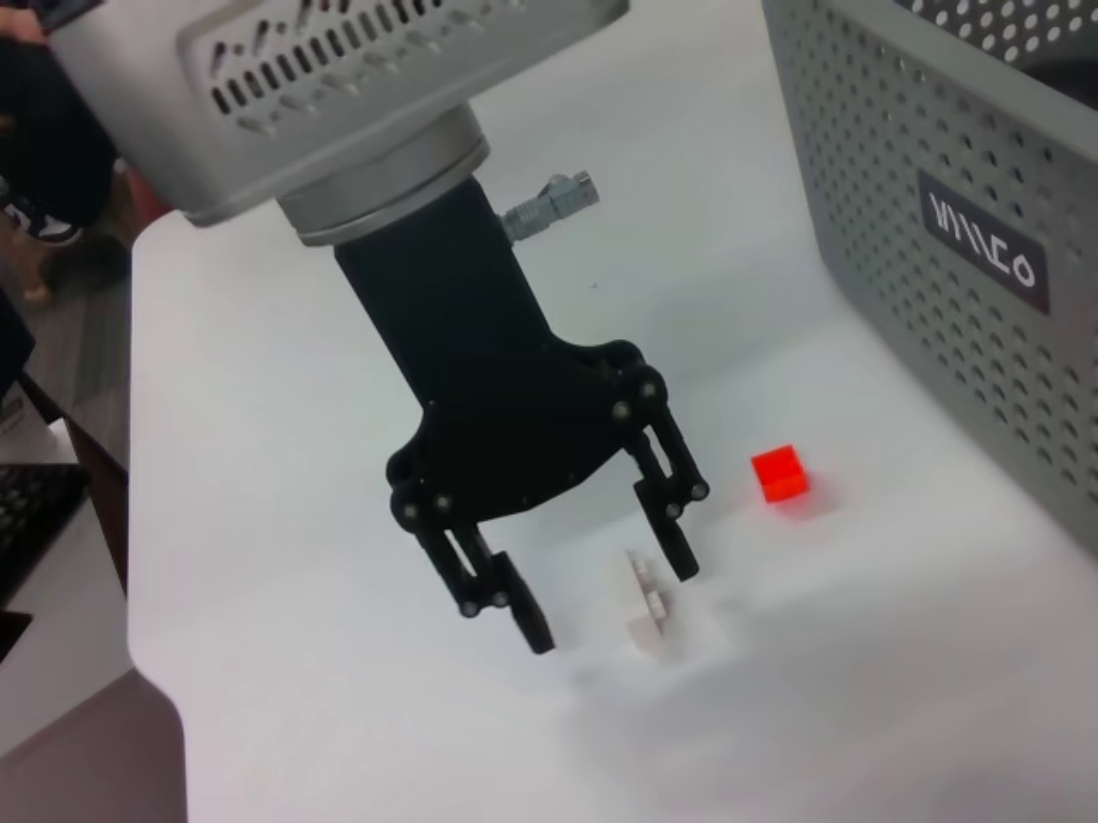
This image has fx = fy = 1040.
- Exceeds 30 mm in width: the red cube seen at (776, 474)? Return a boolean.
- False
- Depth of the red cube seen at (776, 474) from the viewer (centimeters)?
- The depth is 36.8 cm.
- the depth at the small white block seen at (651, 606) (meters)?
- I'd estimate 0.353 m.
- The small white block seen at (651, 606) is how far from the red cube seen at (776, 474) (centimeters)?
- It comes to 6.5 cm.
